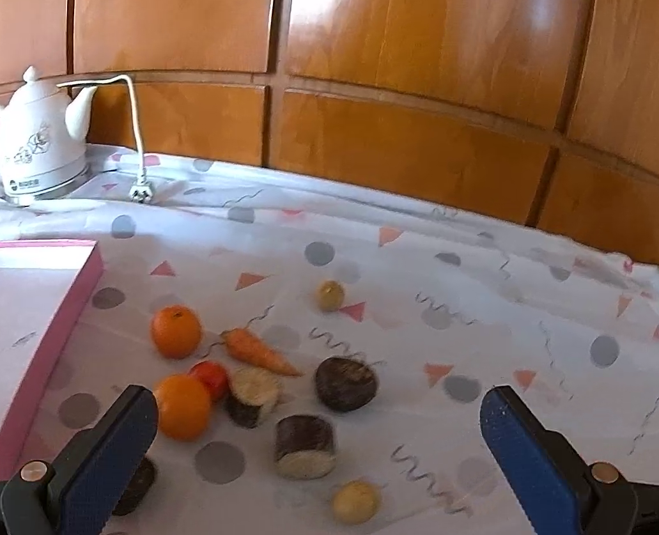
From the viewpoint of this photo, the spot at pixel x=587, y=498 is 0.055 m away.
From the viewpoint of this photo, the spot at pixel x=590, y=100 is 0.405 m away.
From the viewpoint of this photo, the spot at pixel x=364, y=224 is 0.426 m away.
